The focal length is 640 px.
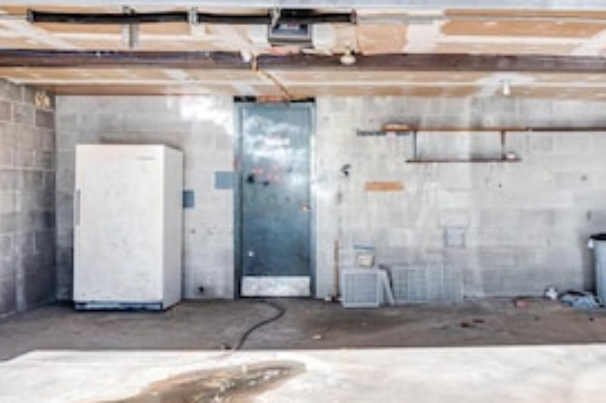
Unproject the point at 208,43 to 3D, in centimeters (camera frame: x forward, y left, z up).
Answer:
(477, 68, 116)

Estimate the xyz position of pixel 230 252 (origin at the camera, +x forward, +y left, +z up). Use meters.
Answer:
(7.20, 0.79, -0.58)

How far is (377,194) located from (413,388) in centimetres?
344

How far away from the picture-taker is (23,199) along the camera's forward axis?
21.6ft

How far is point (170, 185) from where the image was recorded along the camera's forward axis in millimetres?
6736

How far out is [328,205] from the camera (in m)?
7.15

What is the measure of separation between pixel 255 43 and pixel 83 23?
1149mm

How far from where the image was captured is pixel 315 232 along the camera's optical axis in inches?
282

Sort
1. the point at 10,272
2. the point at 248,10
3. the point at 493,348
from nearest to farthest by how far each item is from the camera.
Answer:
the point at 248,10
the point at 493,348
the point at 10,272

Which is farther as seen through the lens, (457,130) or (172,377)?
(457,130)

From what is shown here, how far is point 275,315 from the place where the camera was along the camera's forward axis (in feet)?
20.6

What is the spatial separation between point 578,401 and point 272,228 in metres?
4.19

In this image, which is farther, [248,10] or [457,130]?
[457,130]

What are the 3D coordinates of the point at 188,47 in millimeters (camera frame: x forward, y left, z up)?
(4928, 854, 1159)

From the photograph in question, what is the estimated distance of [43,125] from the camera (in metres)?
6.99

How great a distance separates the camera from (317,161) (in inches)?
282

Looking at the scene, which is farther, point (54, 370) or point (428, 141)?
point (428, 141)

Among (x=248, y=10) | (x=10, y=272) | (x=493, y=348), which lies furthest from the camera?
(x=10, y=272)

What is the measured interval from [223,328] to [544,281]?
3.69m

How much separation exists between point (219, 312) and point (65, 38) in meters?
2.98

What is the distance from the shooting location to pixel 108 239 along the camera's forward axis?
21.1 ft

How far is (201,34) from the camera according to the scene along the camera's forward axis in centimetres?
437

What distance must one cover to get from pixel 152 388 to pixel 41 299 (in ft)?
11.1
